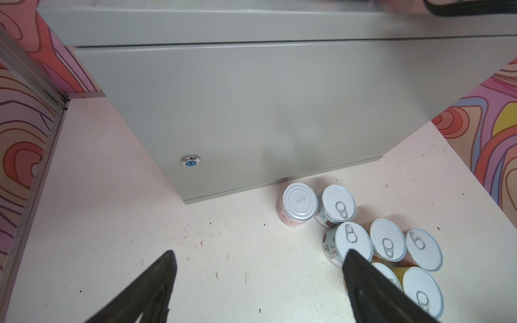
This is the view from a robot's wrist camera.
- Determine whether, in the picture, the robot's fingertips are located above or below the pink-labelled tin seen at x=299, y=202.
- below
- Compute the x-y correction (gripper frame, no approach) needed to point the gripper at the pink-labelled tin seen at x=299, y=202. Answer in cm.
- right: 8.4 cm, down: 15.5 cm
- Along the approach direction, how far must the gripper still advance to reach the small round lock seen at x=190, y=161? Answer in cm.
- 16.8 cm
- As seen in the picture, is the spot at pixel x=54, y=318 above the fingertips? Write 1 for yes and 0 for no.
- 0
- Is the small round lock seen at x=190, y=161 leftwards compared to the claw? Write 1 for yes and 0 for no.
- 1
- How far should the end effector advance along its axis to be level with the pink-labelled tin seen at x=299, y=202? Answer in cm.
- 23.1 cm
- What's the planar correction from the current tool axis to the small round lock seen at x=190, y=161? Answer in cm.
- left: 9.6 cm, down: 3.2 cm
